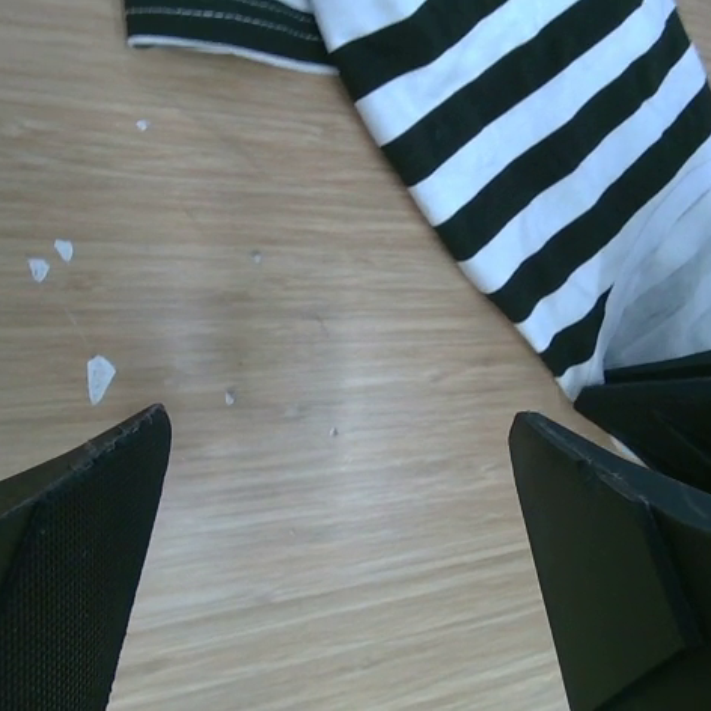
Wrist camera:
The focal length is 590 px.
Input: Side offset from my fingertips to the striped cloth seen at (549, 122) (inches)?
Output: My estimate is 3.4 inches right.
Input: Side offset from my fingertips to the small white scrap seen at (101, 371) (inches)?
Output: My estimate is 3.4 inches left.
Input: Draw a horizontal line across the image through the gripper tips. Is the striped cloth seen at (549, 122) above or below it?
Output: The striped cloth seen at (549, 122) appears above the gripper tips in the image.
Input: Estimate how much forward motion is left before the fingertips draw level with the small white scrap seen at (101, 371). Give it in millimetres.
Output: About 46 millimetres.
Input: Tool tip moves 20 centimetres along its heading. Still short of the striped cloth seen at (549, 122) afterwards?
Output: No.
